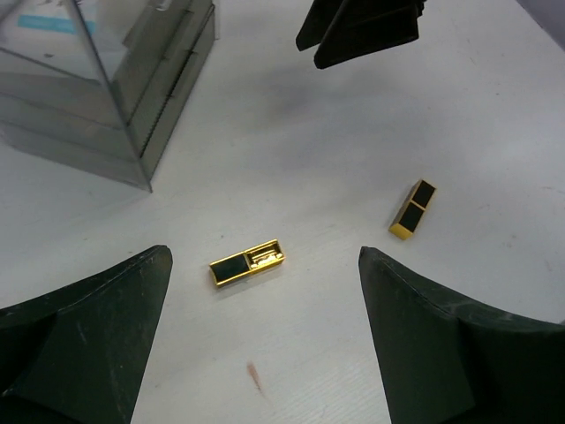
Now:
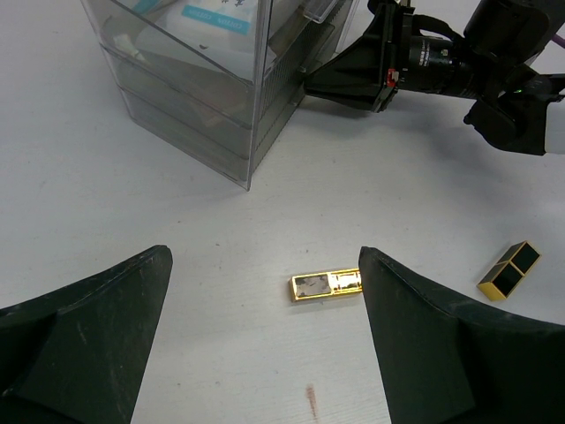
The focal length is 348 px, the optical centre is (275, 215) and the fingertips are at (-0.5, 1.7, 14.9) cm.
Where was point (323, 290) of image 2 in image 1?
[243, 269]
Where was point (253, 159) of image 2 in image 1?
[145, 160]
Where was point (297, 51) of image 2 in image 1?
[153, 42]
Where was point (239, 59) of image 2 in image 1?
[87, 61]
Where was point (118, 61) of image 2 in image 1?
out of view
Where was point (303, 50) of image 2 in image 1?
[160, 40]
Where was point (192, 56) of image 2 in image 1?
[37, 67]
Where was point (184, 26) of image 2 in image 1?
[24, 38]
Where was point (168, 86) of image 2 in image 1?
[29, 104]
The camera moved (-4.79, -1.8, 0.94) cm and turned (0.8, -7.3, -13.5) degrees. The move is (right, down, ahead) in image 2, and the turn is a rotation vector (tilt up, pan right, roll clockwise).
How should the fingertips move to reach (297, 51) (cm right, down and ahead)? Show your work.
Match in image 1: (153, 42)
Lens distortion: small
Corrected for the turn = (153, 42) rotated by (-0.8, 7.3, 13.5) degrees = (242, 35)
Shift in x = 242 - 297 = -55 px
Pixels from centre = 242 - 275 = -33 px
Depth = (focal length * move right - pixels from centre * move ahead) / shift = (348 * (-4.79) - (-33) * 0.94) / (-55) = (-1666.92 - (-31.02)) / (-55) = -1635.9 / (-55) = 29.7 cm
Right of the camera = (x - centre x) * depth / focal length = (297 - 275) * 29.7 / 348 = 1.9 cm
Down from the camera = (y - centre y) * depth / focal length = (51 - 215) * 29.7 / 348 = -14.0 cm
From the fingertips = (right, down, depth) - fingertips = (1.9, -14.0, 29.7) - (-0.5, 1.7, 14.9) = (2.4, -15.7, 14.8) cm
If I closed now, would that point be between the fingertips? no
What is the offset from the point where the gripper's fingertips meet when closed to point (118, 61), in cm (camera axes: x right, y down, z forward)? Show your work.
Match in image 1: out of view, so can't triangulate
Depth ≈ 30.4 cm
Right of the camera ≈ -13.9 cm
Down from the camera ≈ -13.6 cm
From the fingertips = (right, down, depth) - fingertips = (-13.9, -13.6, 30.4) - (-0.5, 1.7, 14.9) = (-13.4, -15.3, 15.5) cm
If I closed now, would that point be between the fingertips? no
